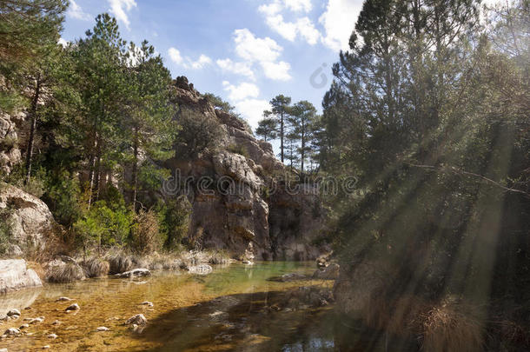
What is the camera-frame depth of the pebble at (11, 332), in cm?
556.4
